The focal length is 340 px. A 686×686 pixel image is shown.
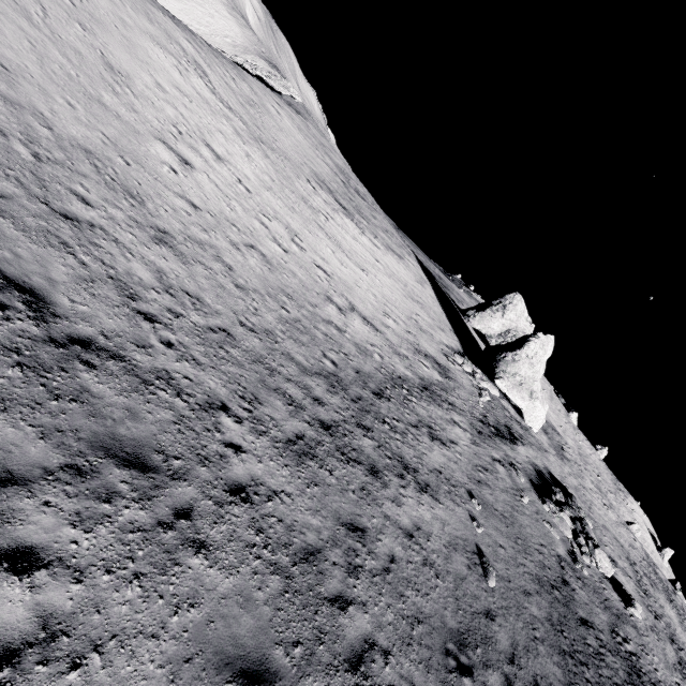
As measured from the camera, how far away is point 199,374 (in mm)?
9039

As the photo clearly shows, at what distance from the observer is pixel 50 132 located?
10.1 meters

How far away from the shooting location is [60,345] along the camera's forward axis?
6.83m

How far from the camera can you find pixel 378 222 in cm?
3609

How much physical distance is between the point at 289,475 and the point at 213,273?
759 cm

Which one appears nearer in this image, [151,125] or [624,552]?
[151,125]

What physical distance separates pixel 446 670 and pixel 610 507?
31842mm

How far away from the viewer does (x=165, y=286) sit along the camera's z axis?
33.4 ft

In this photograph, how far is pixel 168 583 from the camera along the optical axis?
5.57m

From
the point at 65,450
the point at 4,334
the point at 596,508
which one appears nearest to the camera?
the point at 65,450

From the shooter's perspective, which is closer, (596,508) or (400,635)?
(400,635)

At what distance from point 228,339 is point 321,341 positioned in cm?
474

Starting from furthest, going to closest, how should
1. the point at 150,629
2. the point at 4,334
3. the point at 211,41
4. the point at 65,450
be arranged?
the point at 211,41 > the point at 4,334 > the point at 65,450 > the point at 150,629

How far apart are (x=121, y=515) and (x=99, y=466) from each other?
92 centimetres

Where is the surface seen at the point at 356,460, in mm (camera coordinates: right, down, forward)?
(444, 3887, 11359)

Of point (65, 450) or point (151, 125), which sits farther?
point (151, 125)

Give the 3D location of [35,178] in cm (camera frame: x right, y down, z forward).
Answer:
(-794, -425, 887)

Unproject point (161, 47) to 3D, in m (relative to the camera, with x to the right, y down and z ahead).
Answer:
(-9.77, -15.87, 18.44)

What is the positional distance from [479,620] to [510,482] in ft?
30.2

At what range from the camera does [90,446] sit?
19.8 feet

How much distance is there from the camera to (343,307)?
60.9ft

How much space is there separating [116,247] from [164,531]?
7.73 m

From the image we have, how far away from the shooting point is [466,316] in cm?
3966
